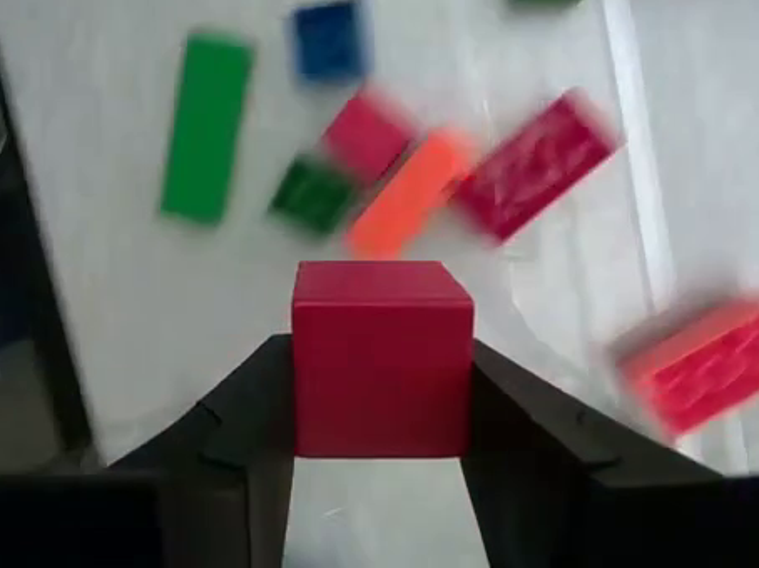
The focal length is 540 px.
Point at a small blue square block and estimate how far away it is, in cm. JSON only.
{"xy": [330, 47], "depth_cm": 23.5}
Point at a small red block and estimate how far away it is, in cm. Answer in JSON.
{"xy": [382, 311], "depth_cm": 8.7}
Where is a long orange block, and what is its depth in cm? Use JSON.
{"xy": [418, 189], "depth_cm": 22.8}
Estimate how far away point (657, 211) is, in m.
0.24
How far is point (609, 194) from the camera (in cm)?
24.2
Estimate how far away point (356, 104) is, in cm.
22.9
